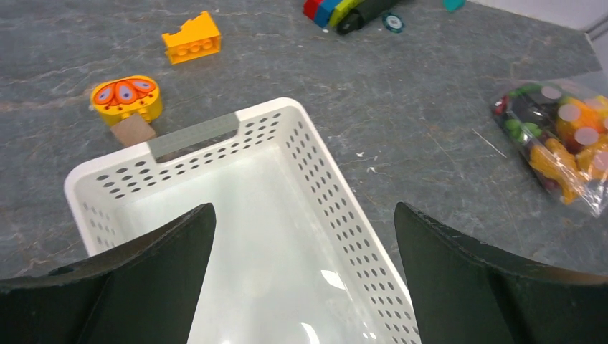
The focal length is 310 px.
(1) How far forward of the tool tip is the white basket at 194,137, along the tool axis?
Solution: 0.116 m
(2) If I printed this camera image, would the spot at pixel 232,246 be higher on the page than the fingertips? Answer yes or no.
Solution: no
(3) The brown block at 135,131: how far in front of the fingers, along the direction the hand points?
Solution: 0.147 m
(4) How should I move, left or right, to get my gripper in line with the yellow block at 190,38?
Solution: left
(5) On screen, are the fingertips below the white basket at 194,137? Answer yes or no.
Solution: yes
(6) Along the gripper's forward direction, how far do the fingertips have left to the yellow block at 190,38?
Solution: 0.271 m
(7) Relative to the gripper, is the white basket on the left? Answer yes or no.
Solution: yes
